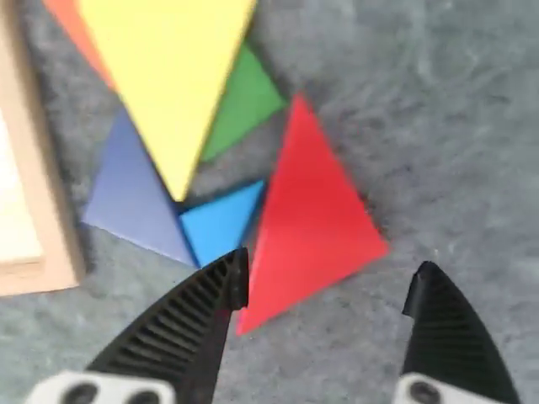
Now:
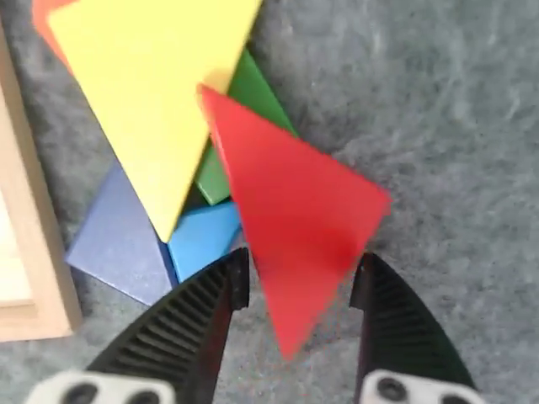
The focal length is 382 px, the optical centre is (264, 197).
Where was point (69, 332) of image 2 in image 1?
[75, 284]
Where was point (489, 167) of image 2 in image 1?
[451, 120]
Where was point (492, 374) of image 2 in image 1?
hidden
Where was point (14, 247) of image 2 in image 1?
[23, 207]
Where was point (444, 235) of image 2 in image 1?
[413, 185]
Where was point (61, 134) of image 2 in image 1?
[64, 100]
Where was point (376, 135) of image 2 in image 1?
[349, 94]
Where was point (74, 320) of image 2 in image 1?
[79, 273]
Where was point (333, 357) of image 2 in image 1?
[317, 302]
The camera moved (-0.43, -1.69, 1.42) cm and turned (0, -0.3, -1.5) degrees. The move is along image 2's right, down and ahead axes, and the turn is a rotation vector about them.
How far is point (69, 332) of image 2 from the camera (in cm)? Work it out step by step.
Same point in image 1: (75, 284)
Lens distortion: small
With the camera's turn undone = (75, 284) rotated by (0, 0.3, 1.5) degrees = (75, 279)
Disparity in y = 279 - 332 = -53 px
Pixels from centre = 279 - 197 = 82 px
Depth = (focal length * move down - pixels from centre * move ahead) / disparity = (382 * (-1.69) - 82 * 1.42) / (-53) = (-645.58 - 116.44) / (-53) = -762.02 / (-53) = 14.4 cm
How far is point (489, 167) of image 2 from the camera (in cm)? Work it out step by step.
Same point in image 1: (451, 120)
Lens distortion: small
With the camera's turn undone = (451, 120) rotated by (0, 0.3, 1.5) degrees = (455, 125)
Disparity in y = 125 - 167 = -42 px
Pixels from centre = 125 - 197 = -72 px
Depth = (focal length * move down - pixels from centre * move ahead) / disparity = (382 * (-1.69) - (-72) * 1.42) / (-42) = (-645.58 - (-102.24)) / (-42) = -543.34 / (-42) = 12.9 cm
